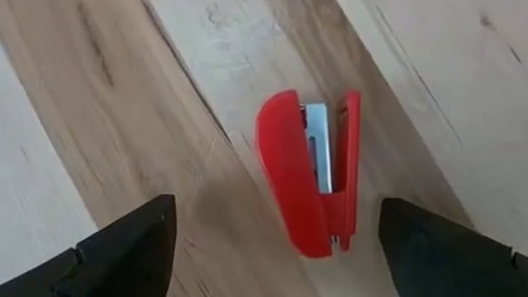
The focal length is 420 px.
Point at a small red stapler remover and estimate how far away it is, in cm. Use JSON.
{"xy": [313, 185], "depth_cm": 9.7}
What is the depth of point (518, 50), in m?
0.111
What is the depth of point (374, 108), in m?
0.113
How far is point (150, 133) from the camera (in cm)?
11.6
